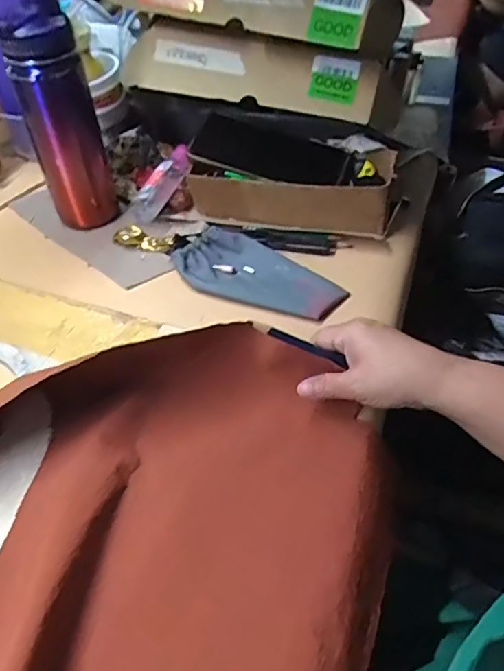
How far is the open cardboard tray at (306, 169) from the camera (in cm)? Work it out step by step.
Opposite edges: (189, 155), (403, 199)
True span: about 24.4 cm
Span in the image = sqrt((403 - 189)^2 + (199 - 155)^2) = 218 px
Focal length: about 530 px
Depth = focal length * true span / span in the image = 530 * 24.4 / 218 = 59.3 cm
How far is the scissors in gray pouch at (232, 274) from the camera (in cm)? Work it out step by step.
Opposite edges: (114, 233), (349, 295)
True span: about 25.4 cm
Span in the image = sqrt((349 - 114)^2 + (295 - 233)^2) = 243 px
Depth = focal length * true span / span in the image = 530 * 25.4 / 243 = 55.4 cm
